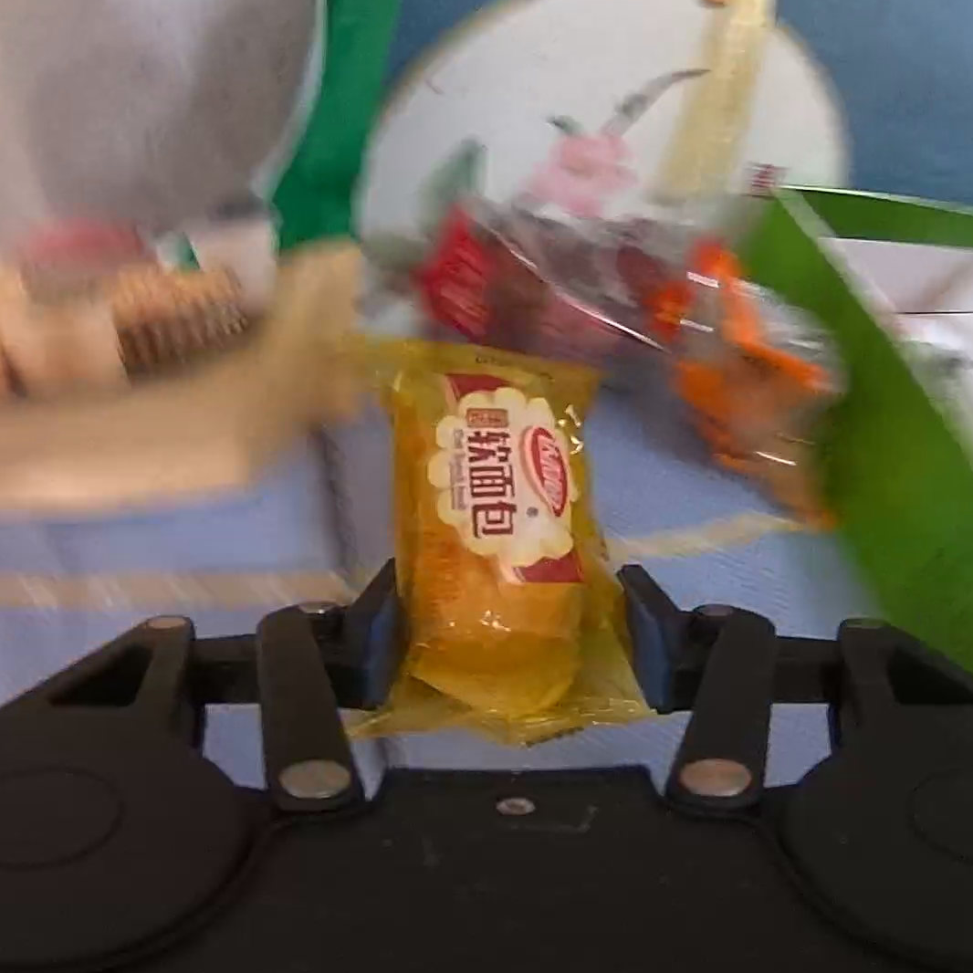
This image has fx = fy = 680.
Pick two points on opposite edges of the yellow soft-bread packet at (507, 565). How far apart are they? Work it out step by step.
Real size ≈ 8.4 cm
Edges: (504, 740), (512, 354)
Apparent size = sqrt((512 - 504)^2 + (740 - 354)^2) = 386 px
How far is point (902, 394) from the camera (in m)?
0.177
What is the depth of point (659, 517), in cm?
19.8
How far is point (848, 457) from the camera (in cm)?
20.3
